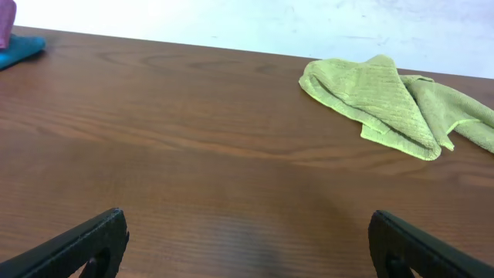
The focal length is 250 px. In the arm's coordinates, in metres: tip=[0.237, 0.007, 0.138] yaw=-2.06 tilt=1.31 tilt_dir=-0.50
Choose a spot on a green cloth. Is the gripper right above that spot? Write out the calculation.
Green cloth: pixel (409, 109)
Spot straight below the gripper: below the image
Gap right in the image ≈ 0.245 m
Gap up in the image ≈ 0.257 m
Image right, in the arm's axes = (cos(yaw), sin(yaw)) = (cos(-2.06), sin(-2.06)) = (-0.470, -0.883)
Image up, in the arm's axes = (-sin(yaw), cos(yaw)) = (0.883, -0.470)
Move = gap right * image right + gap up * image up = 0.245 * (-0.470, -0.883) + 0.257 * (0.883, -0.470) = (0.112, -0.337) m
New position = tip + move = (0.237, 0.007) + (0.112, -0.337) = (0.349, -0.330) m
Distance to move = sqrt(0.112^2 + (-0.337)^2) = 0.355 m
Lined up (within 0.02 m)? 0.355 >= 0.02, so no
